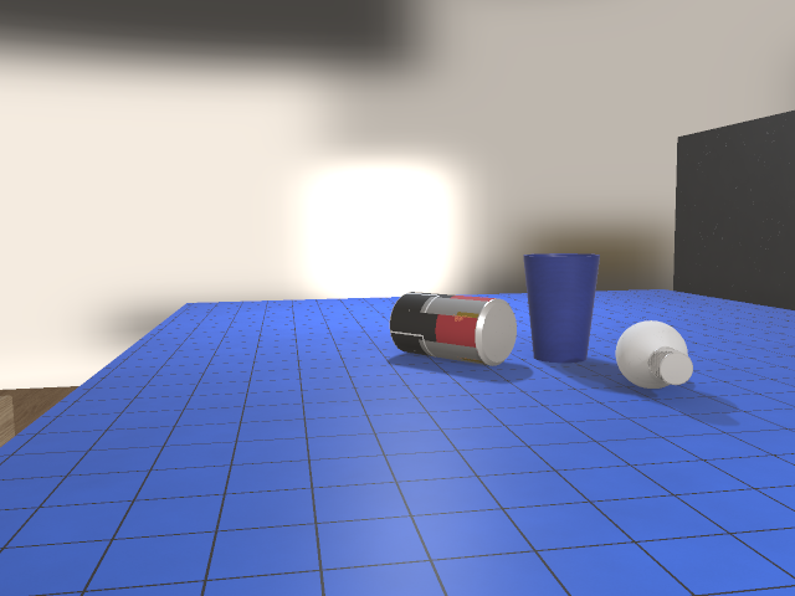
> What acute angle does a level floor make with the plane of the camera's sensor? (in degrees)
84
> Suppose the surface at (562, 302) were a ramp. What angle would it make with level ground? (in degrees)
84
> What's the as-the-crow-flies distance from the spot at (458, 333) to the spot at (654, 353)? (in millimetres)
189
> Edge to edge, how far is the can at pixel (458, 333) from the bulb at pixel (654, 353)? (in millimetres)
120
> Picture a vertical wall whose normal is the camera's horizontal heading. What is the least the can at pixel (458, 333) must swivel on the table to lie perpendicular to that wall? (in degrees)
46
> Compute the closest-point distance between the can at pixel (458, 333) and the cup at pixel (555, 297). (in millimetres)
19
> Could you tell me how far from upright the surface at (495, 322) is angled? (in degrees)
0
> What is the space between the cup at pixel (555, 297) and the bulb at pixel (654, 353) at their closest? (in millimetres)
84
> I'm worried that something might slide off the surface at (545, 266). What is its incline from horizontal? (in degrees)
84
